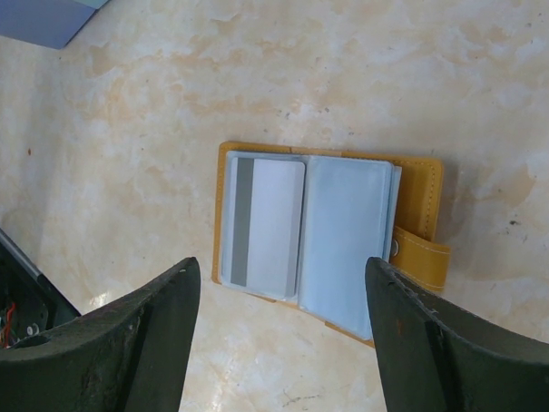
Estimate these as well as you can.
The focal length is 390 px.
The depth of the point at 383,362 is 0.121 metres.
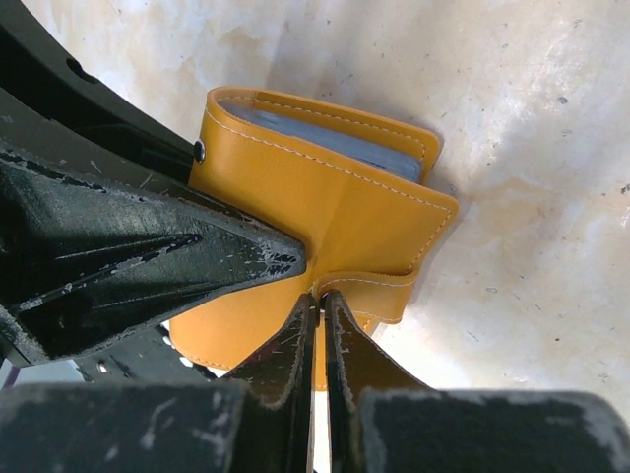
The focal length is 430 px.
The depth of the point at 371,43 is 0.134 metres.
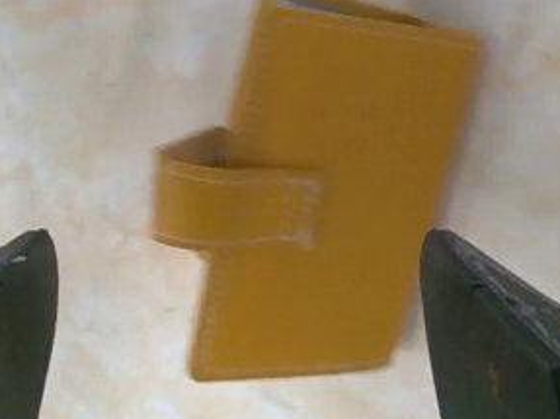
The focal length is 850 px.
The depth of the point at 192,293 is 0.317 metres.
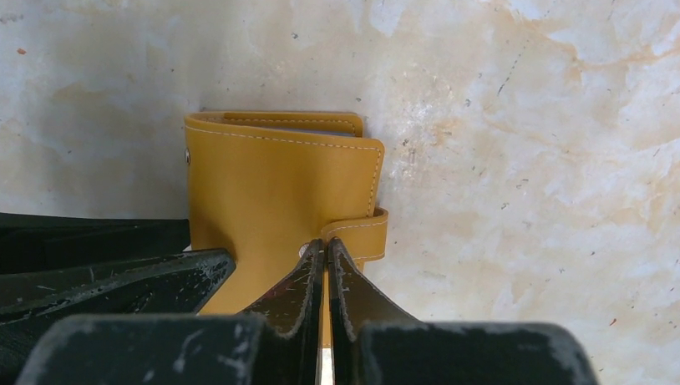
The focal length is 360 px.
The depth of the point at 542,255 is 0.190 metres.
